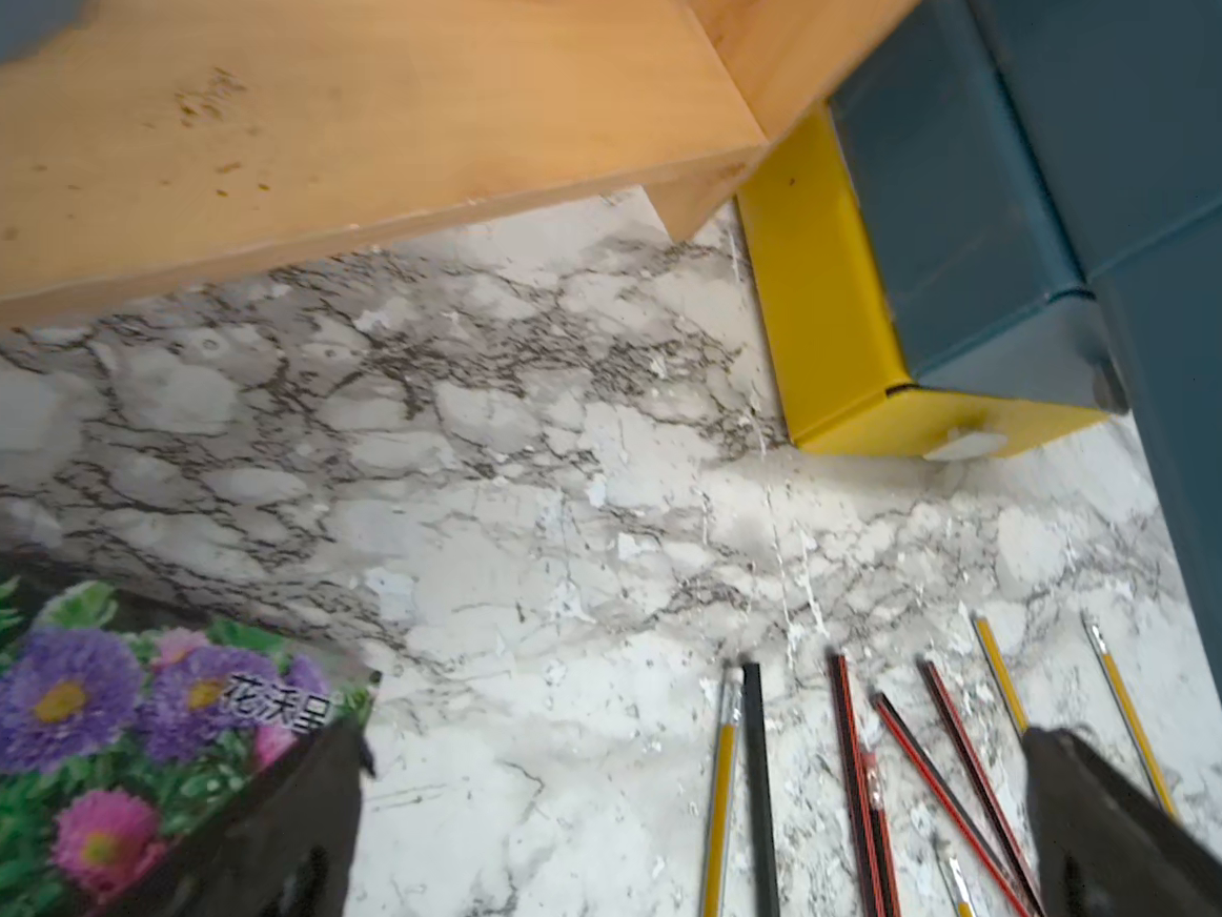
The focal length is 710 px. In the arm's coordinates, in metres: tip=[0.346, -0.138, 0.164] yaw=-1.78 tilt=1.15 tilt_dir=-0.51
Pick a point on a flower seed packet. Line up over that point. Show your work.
Flower seed packet: at (1, 724)
Spot straight below the gripper: (395, 818)
Gap right in the picture ≈ -0.091 m
Gap up in the picture ≈ 0.013 m
Picture right, in the arm's axes = (cos(yaw), sin(yaw)) = (cos(-1.78), sin(-1.78)) = (-0.208, -0.978)
Picture up, in the arm's axes = (-sin(yaw), cos(yaw)) = (0.978, -0.208)
Move = gap right × picture right + gap up × picture up = -0.091 × (-0.208, -0.978) + 0.013 × (0.978, -0.208) = (0.032, 0.086) m
Goal = tip + move = (0.346, -0.138) + (0.032, 0.086) = (0.378, -0.052) m
Length of the move = √(0.032² + 0.086²) = 0.092 m
Lined up to begin with (within 0.02 m)? 0.092 ≥ 0.02, so no
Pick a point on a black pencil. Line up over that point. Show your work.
Black pencil: at (752, 671)
Spot straight below the gripper: (395, 818)
Gap right in the picture ≈ 0.123 m
Gap up in the picture ≈ 0.049 m
Picture right, in the arm's axes = (cos(yaw), sin(yaw)) = (cos(-1.78), sin(-1.78)) = (-0.208, -0.978)
Picture up, in the arm's axes = (-sin(yaw), cos(yaw)) = (0.978, -0.208)
Move = gap right × picture right + gap up × picture up = 0.123 × (-0.208, -0.978) + 0.049 × (0.978, -0.208) = (0.022, -0.130) m
Goal = tip + move = (0.346, -0.138) + (0.022, -0.130) = (0.368, -0.268) m
Length of the move = √(0.022² + (-0.130)²) = 0.132 m
Lined up to begin with (within 0.02 m)? 0.132 ≥ 0.02, so no
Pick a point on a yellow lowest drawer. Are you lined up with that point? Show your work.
Yellow lowest drawer: at (857, 408)
Spot straight below the gripper: (395, 818)
Gap right in the picture ≈ 0.148 m
Gap up in the picture ≈ 0.144 m
Picture right, in the arm's axes = (cos(yaw), sin(yaw)) = (cos(-1.78), sin(-1.78)) = (-0.208, -0.978)
Picture up, in the arm's axes = (-sin(yaw), cos(yaw)) = (0.978, -0.208)
Move = gap right × picture right + gap up × picture up = 0.148 × (-0.208, -0.978) + 0.144 × (0.978, -0.208) = (0.110, -0.175) m
Goal = tip + move = (0.346, -0.138) + (0.110, -0.175) = (0.456, -0.313) m
Length of the move = √(0.110² + (-0.175)²) = 0.207 m
Lined up (within 0.02 m)? 0.207 ≥ 0.02, so no
